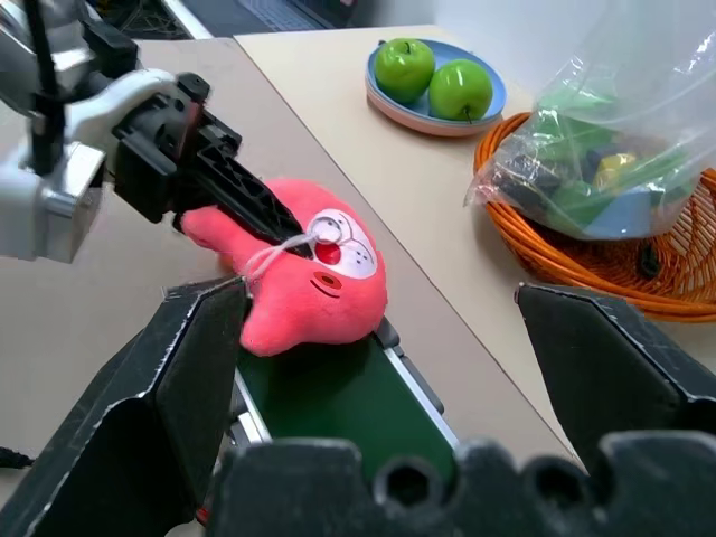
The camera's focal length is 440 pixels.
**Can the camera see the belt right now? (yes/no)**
Yes.

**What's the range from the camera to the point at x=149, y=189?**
8.3 in.

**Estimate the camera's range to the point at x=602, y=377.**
2.8 in.

